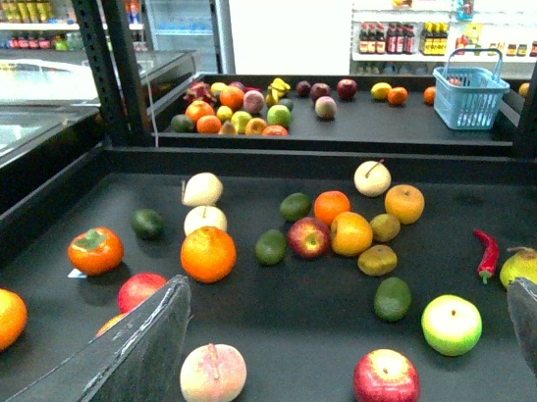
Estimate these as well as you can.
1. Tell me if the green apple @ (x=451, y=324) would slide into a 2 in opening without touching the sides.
No.
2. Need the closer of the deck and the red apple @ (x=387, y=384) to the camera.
The red apple.
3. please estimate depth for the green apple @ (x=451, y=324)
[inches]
21.9 in.
